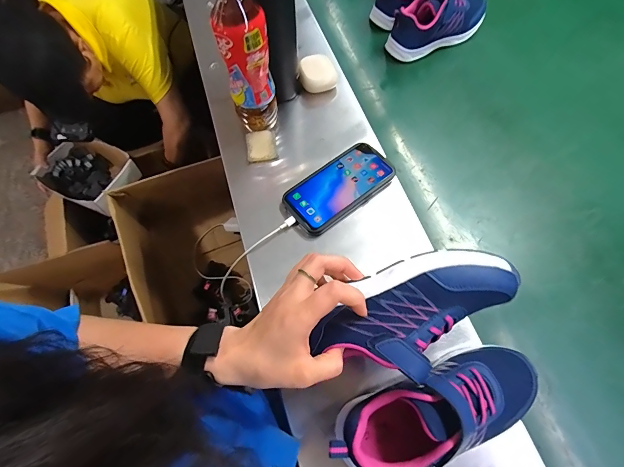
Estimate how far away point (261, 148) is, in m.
0.507
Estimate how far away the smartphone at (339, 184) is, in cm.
47.5
